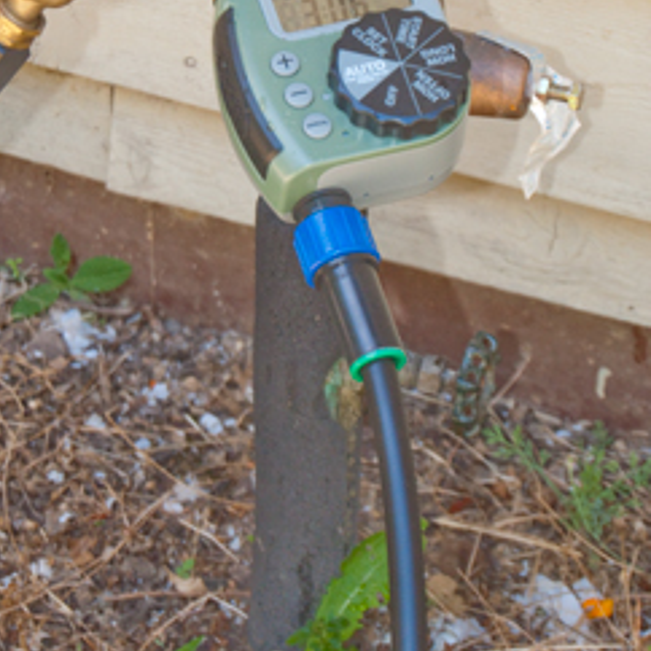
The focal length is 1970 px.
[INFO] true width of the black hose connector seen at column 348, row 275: 30 millimetres
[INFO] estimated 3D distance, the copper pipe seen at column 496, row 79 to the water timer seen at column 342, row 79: 124 millimetres
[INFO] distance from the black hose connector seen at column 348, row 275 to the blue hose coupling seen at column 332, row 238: 19 millimetres
